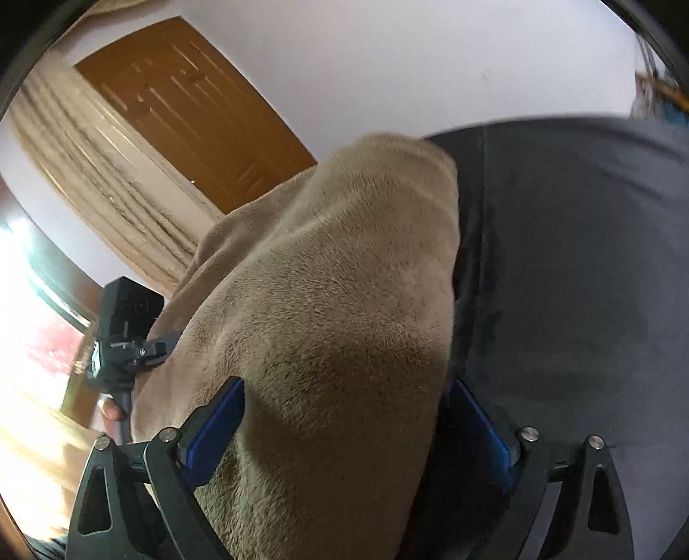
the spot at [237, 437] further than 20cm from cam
no
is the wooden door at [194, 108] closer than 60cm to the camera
no
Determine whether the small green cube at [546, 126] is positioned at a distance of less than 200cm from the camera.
not in view
